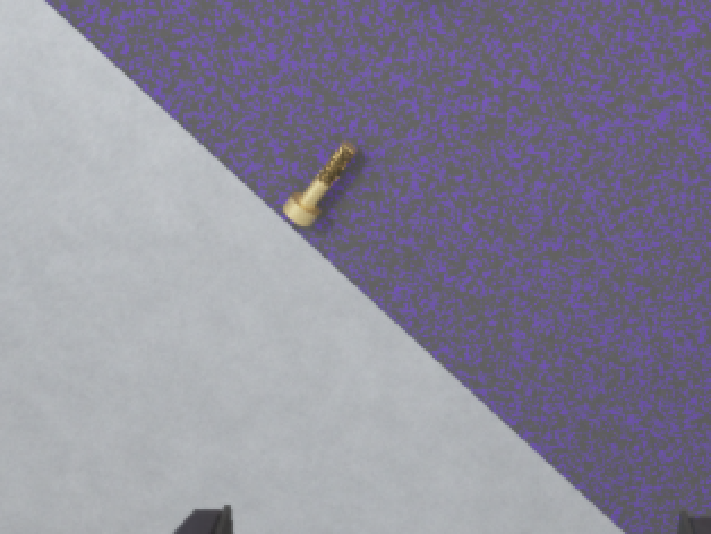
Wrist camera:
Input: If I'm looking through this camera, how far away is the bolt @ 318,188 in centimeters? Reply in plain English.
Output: The bolt @ 318,188 sits about 42.0 centimetres away.
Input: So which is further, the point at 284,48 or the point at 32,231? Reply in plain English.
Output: That's the point at 32,231.
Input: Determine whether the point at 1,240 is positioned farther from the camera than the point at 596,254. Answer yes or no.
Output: yes
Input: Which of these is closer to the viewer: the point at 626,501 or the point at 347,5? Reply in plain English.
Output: the point at 347,5
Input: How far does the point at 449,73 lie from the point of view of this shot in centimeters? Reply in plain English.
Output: Roughly 40.2 centimetres from the viewpoint.
